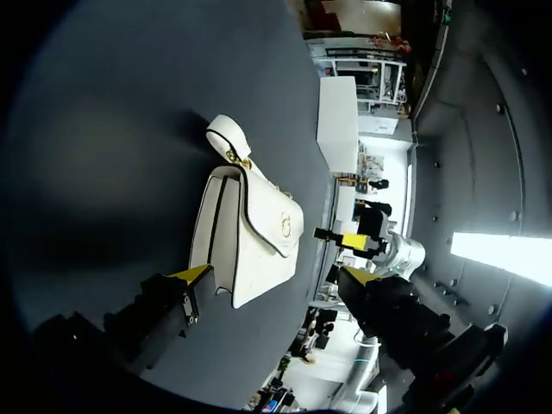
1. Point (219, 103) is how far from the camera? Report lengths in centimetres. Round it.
It's 18 cm away.
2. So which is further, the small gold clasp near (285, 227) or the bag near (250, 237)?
The more distant is the small gold clasp.
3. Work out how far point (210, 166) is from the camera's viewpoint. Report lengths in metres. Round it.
Around 0.18 m.
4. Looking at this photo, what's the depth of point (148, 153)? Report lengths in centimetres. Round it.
Maybe 11 cm.
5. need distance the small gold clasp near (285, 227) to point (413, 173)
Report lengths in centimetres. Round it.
Straight line: 578 cm.
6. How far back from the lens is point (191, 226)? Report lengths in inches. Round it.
7 in.
